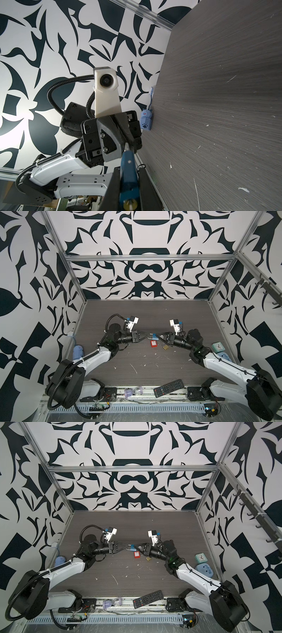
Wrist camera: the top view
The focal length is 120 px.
Work out which of point 256,142 and the brass keyway at 128,204 is closer to the camera.

The brass keyway at 128,204

how far away is point 172,20 from the camera in this shot

721 mm

Tell me how far into the scene point 55,119 sits, measured from the camera.

618 mm

How far into the scene is point 32,88, counting from the camera?

569 mm

How far does the camera sit from point 60,19?

587 mm

